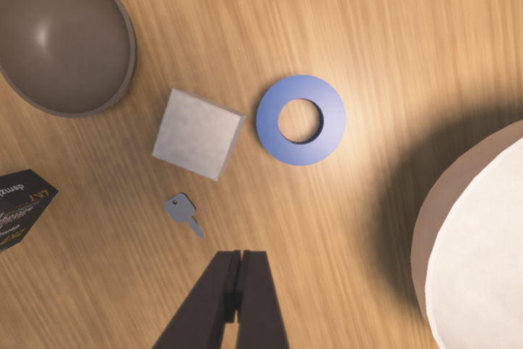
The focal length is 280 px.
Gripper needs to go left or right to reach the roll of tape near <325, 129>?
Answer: Looks like right.
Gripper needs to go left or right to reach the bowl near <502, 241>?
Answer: Looks like right.
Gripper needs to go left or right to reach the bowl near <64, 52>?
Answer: Looks like left.
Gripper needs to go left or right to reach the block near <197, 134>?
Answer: Looks like left.
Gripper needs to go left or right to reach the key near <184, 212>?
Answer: Looks like left.
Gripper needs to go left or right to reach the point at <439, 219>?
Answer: Looks like right.
